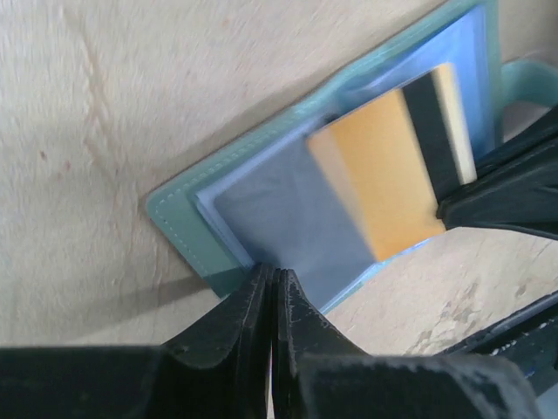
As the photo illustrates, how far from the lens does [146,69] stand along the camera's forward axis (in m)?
0.109

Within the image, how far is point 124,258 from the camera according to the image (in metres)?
0.129

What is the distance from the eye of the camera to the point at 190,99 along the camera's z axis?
11.8 cm

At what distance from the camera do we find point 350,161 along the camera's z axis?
14.5 centimetres

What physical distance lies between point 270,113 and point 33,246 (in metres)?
0.085

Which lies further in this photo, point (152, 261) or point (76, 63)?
point (152, 261)

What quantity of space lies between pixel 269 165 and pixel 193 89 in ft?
0.121

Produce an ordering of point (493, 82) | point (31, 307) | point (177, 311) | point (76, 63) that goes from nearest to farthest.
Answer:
point (76, 63) < point (31, 307) < point (177, 311) < point (493, 82)

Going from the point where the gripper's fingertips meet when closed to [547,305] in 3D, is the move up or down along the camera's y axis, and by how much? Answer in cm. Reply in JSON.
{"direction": "down", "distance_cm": 6.2}

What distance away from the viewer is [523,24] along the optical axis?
17.1 centimetres

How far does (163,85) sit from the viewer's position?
0.113 metres

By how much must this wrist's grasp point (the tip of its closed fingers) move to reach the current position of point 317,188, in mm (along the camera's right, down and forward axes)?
(17, -33, 0)

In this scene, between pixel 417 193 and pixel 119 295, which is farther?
pixel 417 193

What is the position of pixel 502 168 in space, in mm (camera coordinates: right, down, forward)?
(90, -16, 148)

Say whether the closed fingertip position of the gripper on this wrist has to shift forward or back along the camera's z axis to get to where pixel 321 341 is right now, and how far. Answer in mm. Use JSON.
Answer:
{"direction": "back", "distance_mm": 72}

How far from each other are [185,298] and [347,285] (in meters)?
0.078

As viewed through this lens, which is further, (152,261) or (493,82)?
(493,82)

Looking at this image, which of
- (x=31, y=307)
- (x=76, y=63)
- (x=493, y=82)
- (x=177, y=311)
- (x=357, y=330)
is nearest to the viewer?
(x=76, y=63)

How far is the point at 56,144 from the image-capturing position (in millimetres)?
106

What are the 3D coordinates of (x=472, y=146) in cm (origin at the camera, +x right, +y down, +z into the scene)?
(9.4, -3.1, 17.8)

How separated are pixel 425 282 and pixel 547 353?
0.259 metres

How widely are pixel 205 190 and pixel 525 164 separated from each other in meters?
0.121

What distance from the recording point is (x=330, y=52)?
0.435ft

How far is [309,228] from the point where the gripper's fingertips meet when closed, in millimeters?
24

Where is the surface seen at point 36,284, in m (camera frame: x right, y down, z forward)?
(-0.076, 0.023, 0.119)

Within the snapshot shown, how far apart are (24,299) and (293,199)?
95 mm

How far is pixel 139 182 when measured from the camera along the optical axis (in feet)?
0.396
